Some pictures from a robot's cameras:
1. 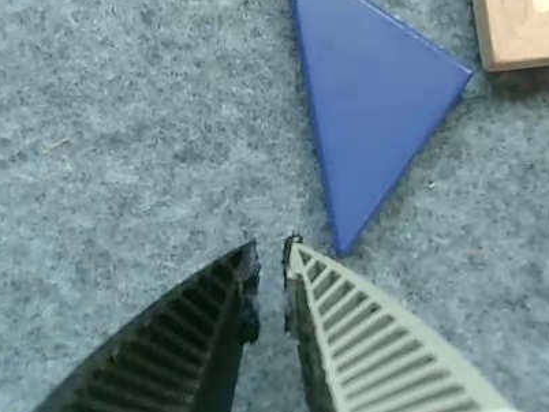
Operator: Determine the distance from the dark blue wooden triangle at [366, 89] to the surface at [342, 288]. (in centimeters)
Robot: They're about 4.2 cm apart.
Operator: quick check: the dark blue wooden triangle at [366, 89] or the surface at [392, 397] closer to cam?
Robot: The surface at [392, 397].
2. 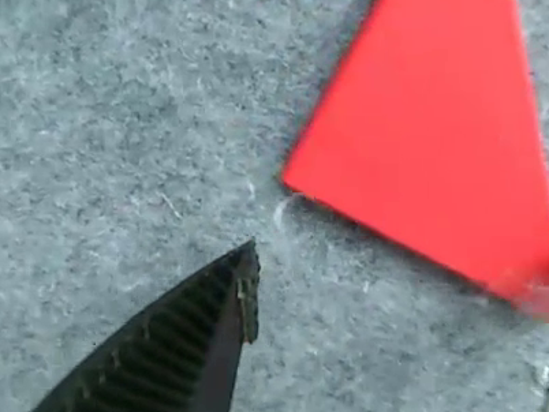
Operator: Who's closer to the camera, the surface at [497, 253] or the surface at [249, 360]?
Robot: It looks like the surface at [497, 253] is nearer.
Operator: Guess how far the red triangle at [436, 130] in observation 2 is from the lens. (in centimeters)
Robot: Looks like 11.4 cm.
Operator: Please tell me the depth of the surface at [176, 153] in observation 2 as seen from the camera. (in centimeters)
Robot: The surface at [176, 153] in observation 2 sits about 13.0 cm away.
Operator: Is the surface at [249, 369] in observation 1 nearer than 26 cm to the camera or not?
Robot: Yep.
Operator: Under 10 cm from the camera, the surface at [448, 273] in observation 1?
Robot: Nope.
